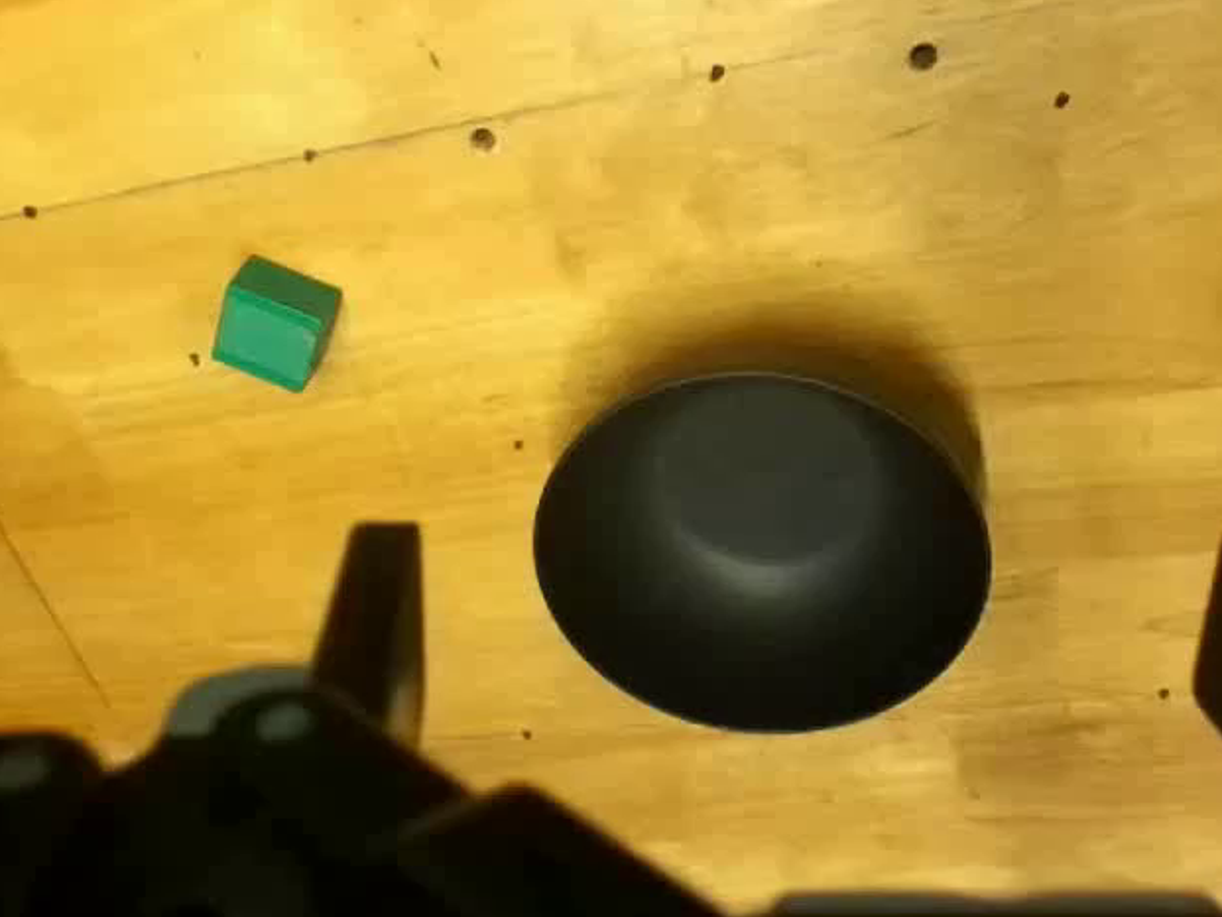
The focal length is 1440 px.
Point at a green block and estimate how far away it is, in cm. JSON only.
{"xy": [280, 304], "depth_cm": 58.5}
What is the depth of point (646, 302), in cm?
56.4
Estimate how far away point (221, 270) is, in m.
0.59
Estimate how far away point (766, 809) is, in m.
0.70
